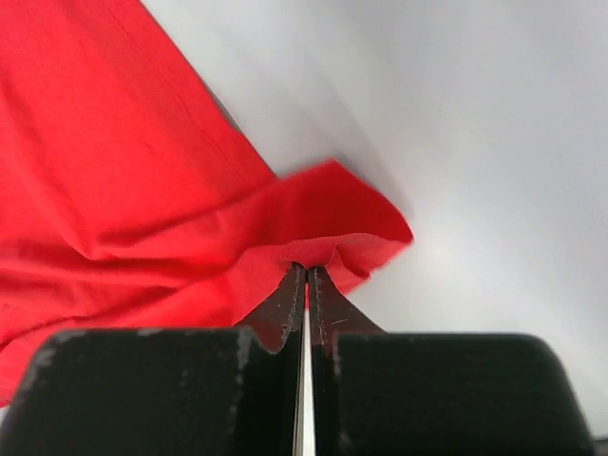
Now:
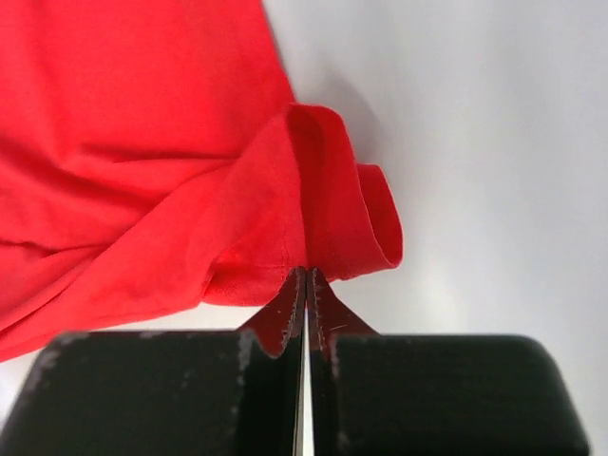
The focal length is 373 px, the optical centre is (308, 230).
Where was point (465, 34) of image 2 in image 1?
[373, 52]
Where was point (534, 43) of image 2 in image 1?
[437, 41]
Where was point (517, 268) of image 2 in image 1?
[499, 248]
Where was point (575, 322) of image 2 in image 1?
[575, 285]
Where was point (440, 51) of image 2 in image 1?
[357, 73]
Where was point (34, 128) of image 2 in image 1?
[53, 235]
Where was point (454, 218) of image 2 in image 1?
[424, 217]
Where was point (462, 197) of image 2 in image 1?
[424, 196]
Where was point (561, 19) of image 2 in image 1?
[453, 14]
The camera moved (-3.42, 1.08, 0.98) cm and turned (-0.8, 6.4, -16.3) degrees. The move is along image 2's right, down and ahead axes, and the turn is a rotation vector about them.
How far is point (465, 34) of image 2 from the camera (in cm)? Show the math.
Same point in image 1: (373, 52)
Lens distortion: small
Without the rotation = (373, 52) rotated by (0.8, -6.4, 16.3) degrees = (379, 69)
Shift in x = 379 - 465 = -86 px
Pixels from centre = 379 - 308 = 71 px
Depth = (focal length × move right - pixels from centre × move ahead) / shift = (373 × (-3.42) - 71 × 0.98) / (-86) = (-1275.66 - 69.58) / (-86) = -1345.24 / (-86) = 15.6 cm
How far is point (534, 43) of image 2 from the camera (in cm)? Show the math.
Same point in image 1: (437, 41)
Lens distortion: small
Without the rotation = (437, 41) rotated by (0.8, -6.4, 16.3) degrees = (439, 79)
Shift in x = 439 - 534 = -95 px
Pixels from centre = 439 - 308 = 131 px
Depth = (focal length × move right - pixels from centre × move ahead) / shift = (373 × (-3.42) - 131 × 0.98) / (-95) = (-1275.66 - 128.38) / (-95) = -1404.04 / (-95) = 14.8 cm
